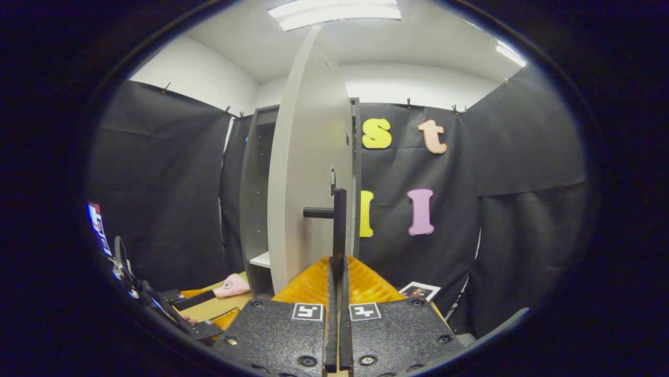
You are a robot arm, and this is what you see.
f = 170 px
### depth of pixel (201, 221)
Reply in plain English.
It's 47.3 centimetres away.

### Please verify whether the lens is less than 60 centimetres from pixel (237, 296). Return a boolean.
true

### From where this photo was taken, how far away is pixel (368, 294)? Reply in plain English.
Maybe 7.6 centimetres.

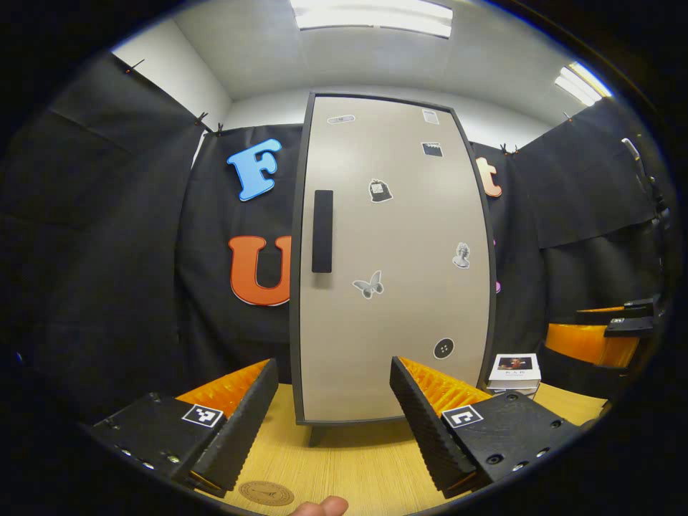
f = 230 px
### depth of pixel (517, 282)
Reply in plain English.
It's 82.7 centimetres away.

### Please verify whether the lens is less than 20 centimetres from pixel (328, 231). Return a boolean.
false

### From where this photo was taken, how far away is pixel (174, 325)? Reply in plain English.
Maybe 66.0 centimetres.

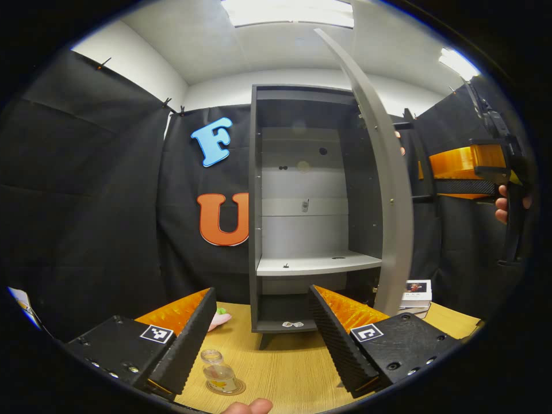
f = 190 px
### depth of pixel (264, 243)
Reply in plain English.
It's 63.7 centimetres away.

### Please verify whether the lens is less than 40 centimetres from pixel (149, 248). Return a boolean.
false

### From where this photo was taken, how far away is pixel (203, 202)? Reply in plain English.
Maybe 81.4 centimetres.

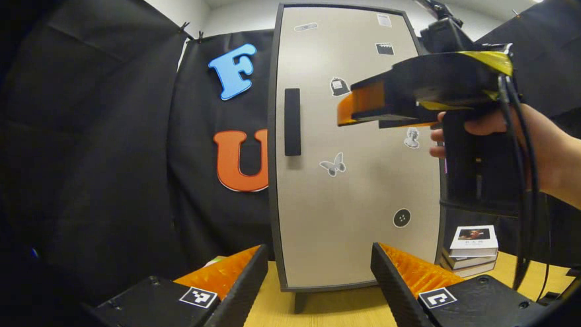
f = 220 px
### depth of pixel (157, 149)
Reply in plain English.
It's 77.1 centimetres away.

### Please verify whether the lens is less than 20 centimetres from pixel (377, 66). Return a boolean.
false

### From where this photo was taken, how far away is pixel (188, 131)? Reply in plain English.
Maybe 83.5 centimetres.

